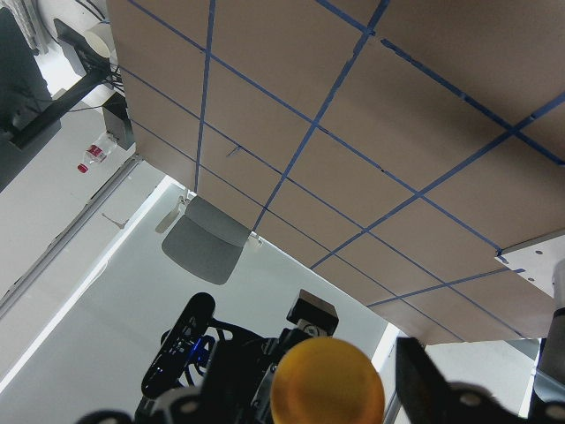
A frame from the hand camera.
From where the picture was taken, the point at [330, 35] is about 589 mm away.
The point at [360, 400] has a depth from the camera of 137 mm.
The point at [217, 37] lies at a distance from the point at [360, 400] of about 699 mm.
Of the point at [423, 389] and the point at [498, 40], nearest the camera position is the point at [423, 389].
